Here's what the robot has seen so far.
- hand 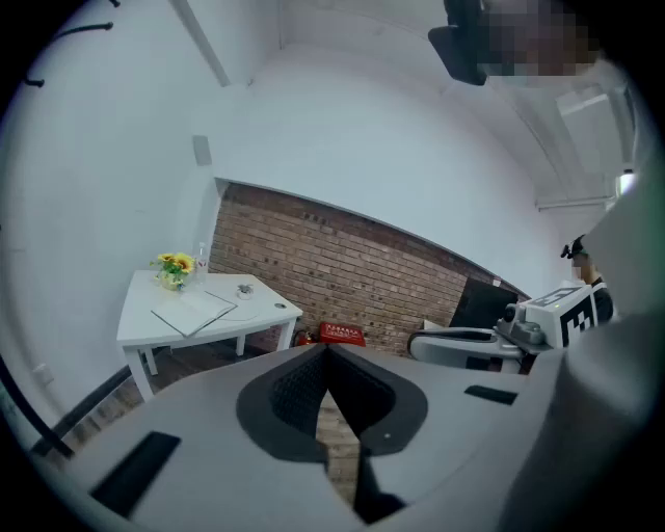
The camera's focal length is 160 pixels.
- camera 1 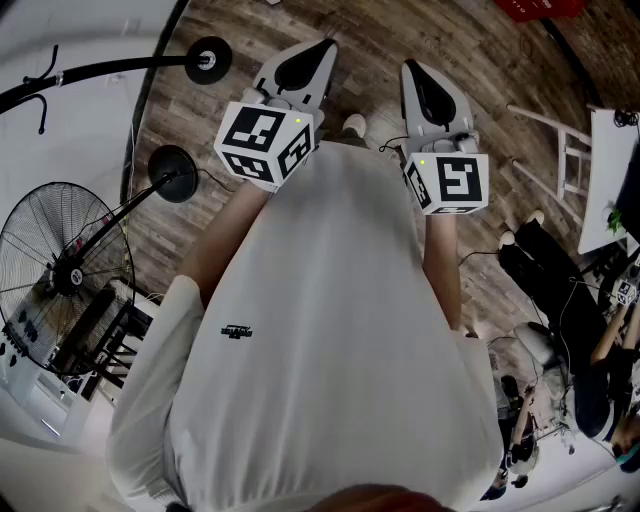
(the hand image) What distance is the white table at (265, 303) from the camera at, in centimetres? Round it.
79
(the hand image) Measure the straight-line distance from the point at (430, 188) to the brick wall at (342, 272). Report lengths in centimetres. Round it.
97
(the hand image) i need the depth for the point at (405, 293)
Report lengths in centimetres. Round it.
131
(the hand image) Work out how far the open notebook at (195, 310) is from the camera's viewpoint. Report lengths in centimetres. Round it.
50
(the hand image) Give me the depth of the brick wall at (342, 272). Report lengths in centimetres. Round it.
124
